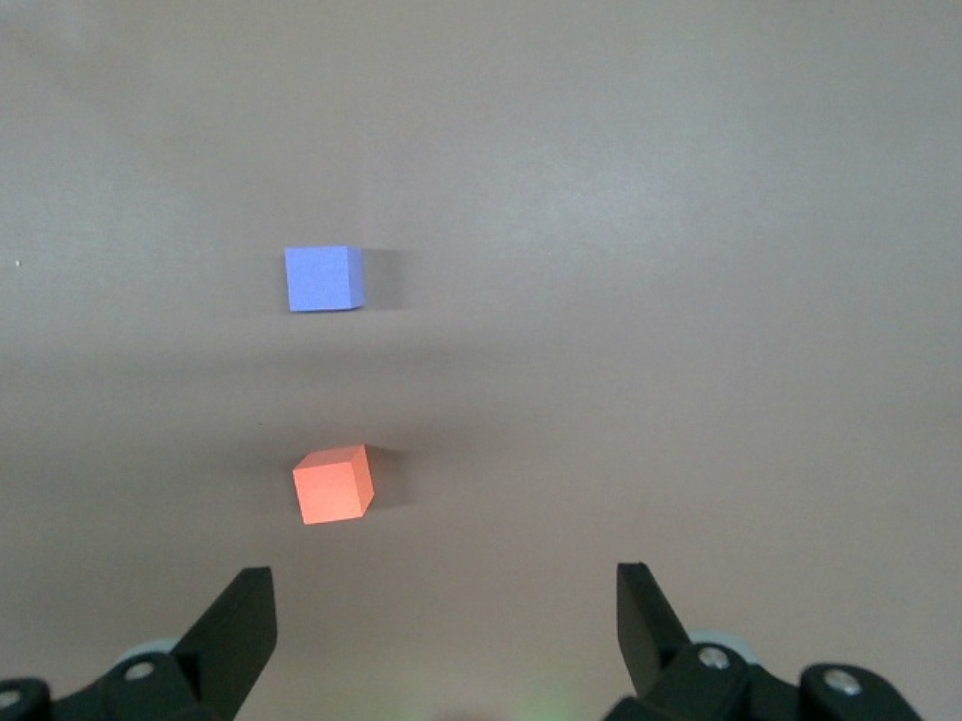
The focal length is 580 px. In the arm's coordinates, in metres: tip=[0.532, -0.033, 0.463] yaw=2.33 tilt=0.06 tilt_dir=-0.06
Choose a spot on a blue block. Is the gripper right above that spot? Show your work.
Blue block: pixel (325, 277)
Spot straight below the gripper: (488, 351)
Offset right in the picture ≈ -0.153 m
Offset up in the picture ≈ 0.082 m
Picture right, in the arm's axes = (cos(yaw), sin(yaw)) = (cos(2.33), sin(2.33)) = (-0.688, 0.725)
Picture up, in the arm's axes = (-sin(yaw), cos(yaw)) = (-0.725, -0.688)
Move = offset right · picture right + offset up · picture up = -0.153 · (-0.688, 0.725) + 0.082 · (-0.725, -0.688) = (0.046, -0.167) m
New position = tip + move = (0.532, -0.033) + (0.046, -0.167) = (0.578, -0.200) m
Length of the move = √(0.046² + (-0.167)²) = 0.173 m
Lined up (within 0.02 m)? 0.173 ≥ 0.02, so no
